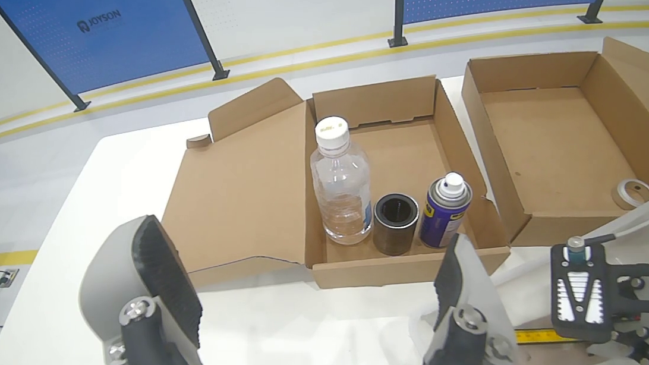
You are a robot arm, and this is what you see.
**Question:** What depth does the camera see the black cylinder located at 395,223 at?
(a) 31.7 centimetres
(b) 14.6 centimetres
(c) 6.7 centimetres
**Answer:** (a) 31.7 centimetres

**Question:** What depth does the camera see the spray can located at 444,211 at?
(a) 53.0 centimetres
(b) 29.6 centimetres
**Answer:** (b) 29.6 centimetres

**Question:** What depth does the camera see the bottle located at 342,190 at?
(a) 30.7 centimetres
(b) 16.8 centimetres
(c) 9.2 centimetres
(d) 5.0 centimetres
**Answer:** (a) 30.7 centimetres

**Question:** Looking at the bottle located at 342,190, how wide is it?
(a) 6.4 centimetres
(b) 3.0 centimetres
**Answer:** (a) 6.4 centimetres

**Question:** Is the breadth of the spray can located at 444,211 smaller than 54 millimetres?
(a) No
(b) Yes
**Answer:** (b) Yes

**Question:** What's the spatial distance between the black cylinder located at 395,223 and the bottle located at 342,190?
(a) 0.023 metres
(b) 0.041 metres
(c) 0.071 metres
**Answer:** (c) 0.071 metres

